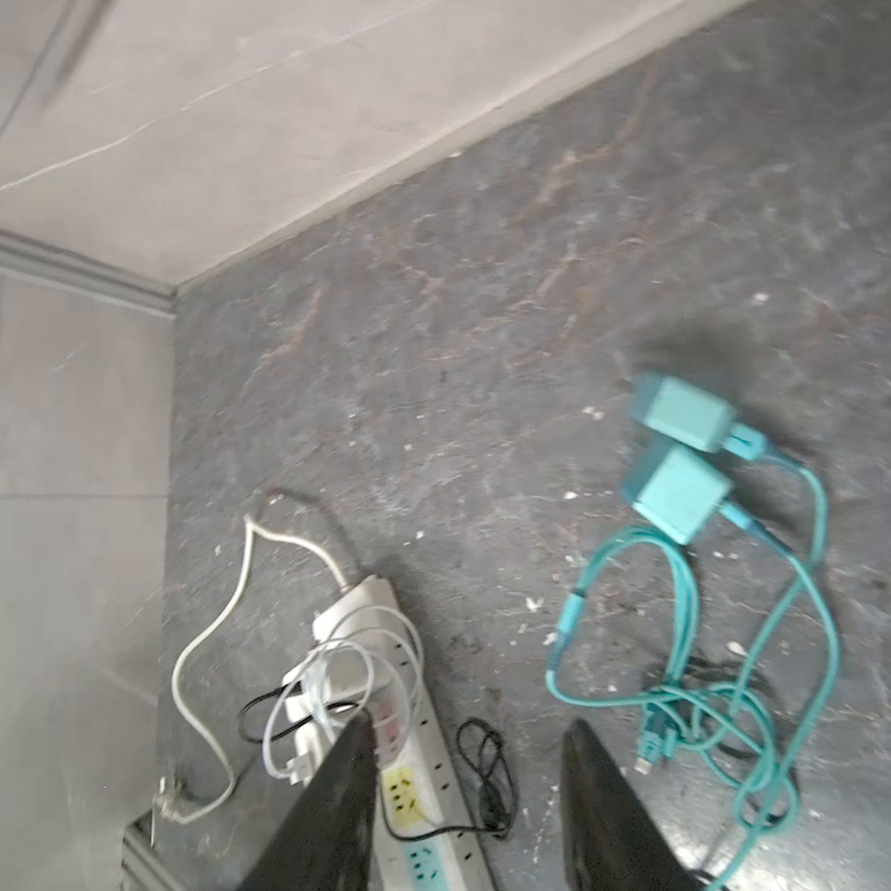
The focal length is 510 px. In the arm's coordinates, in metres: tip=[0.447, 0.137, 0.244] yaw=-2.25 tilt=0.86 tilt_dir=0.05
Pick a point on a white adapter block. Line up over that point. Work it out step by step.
White adapter block: pixel (432, 871)
Going straight down, the gripper lands at: (719, 595)
Offset right in the picture ≈ -0.187 m
Offset up in the picture ≈ -0.183 m
Picture right, in the arm's axes = (cos(yaw), sin(yaw)) = (cos(-2.25), sin(-2.25)) = (-0.628, -0.778)
Picture up, in the arm's axes = (-sin(yaw), cos(yaw)) = (0.778, -0.628)
Move = offset right × picture right + offset up × picture up = -0.187 × (-0.628, -0.778) + (-0.183) × (0.778, -0.628) = (-0.025, 0.260) m
Goal = tip + move = (0.447, 0.137) + (-0.025, 0.260) = (0.422, 0.397) m
Length of the move = √((-0.025)² + 0.260²) = 0.261 m
Lined up already (within 0.02 m)? 0.261 ≥ 0.02, so no
